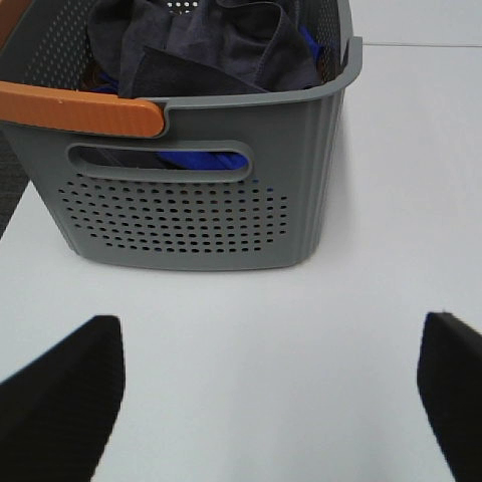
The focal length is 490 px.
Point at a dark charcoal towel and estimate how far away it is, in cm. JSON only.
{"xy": [204, 45], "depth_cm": 49.6}
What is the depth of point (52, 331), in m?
0.40
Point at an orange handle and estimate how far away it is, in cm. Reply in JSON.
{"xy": [47, 100], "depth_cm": 28.6}
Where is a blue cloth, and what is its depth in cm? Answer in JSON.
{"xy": [204, 160], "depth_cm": 43.7}
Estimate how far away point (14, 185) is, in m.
1.52
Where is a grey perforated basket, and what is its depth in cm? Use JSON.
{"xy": [194, 215], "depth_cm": 36.9}
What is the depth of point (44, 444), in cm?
8.1
